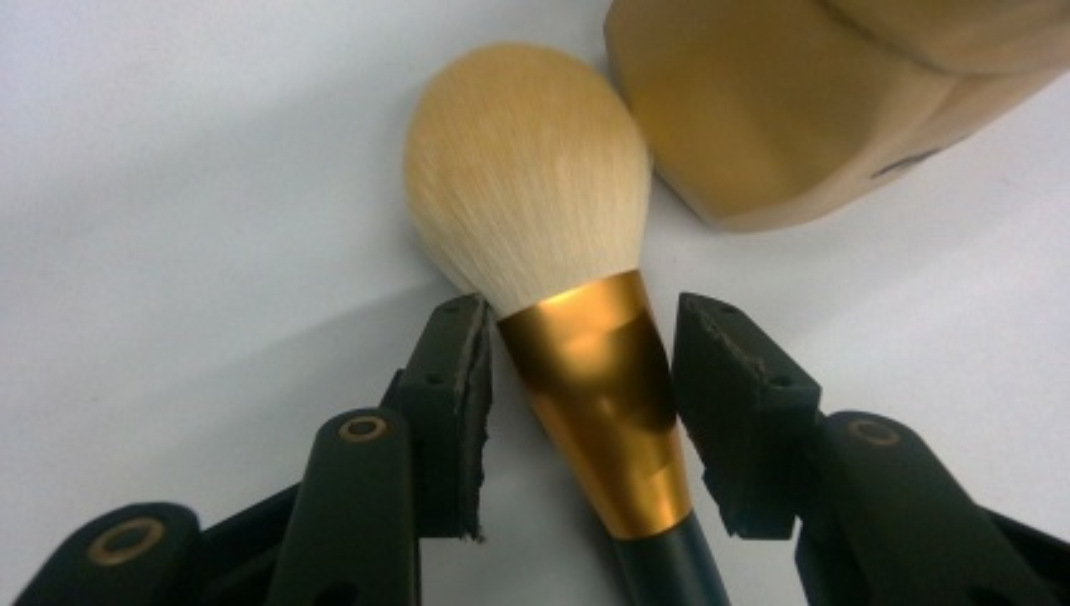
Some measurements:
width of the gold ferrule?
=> 2.2 cm.
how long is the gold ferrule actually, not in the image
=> 4.1 cm.
